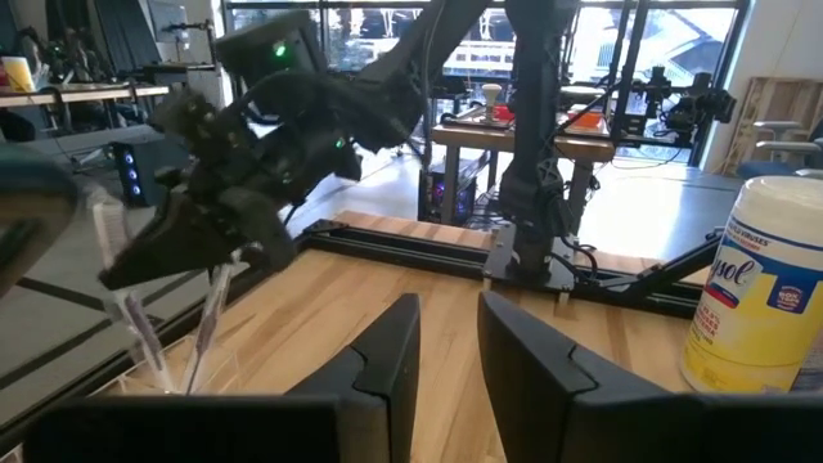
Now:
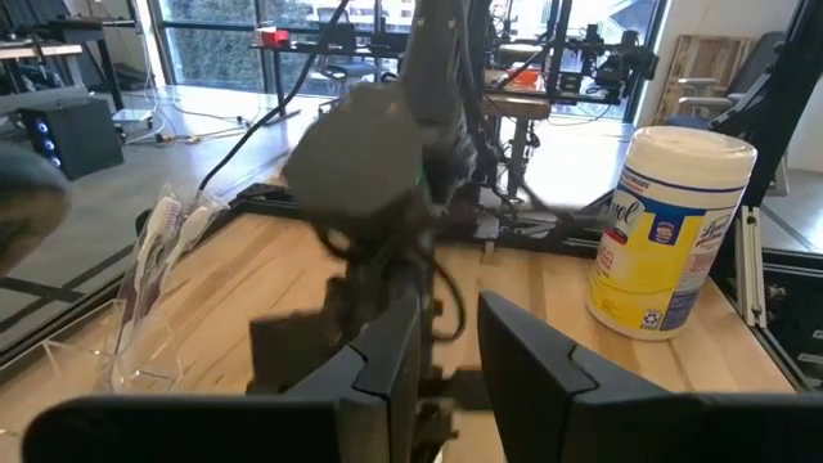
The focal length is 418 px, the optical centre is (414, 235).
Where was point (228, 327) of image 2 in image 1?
[292, 367]
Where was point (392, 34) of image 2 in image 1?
[448, 76]
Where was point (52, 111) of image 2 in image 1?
[138, 144]
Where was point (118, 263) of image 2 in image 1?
[182, 288]
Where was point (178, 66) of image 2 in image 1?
hidden
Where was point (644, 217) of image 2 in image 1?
[762, 279]
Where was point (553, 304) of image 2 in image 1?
[639, 366]
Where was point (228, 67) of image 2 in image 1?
hidden
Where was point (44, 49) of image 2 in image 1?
[137, 90]
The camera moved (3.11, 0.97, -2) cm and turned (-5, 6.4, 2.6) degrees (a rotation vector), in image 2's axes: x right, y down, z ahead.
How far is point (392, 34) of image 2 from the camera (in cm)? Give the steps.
Match in image 1: (448, 76)
Lens distortion: small
Corrected for the turn = (448, 76) rotated by (5, -6.4, -2.6) degrees = (393, 33)
Disparity in x = 393 - 392 = 1 px, too small to triangulate
Depth by eye ≈ 382.1 cm
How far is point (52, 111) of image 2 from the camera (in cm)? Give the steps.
Match in image 1: (138, 144)
Lens distortion: small
Corrected for the turn = (138, 144) rotated by (5, -6.4, -2.6) degrees = (52, 110)
Disparity in y = 110 - 111 = -1 px, too small to triangulate
Depth by eye ≈ 269.9 cm
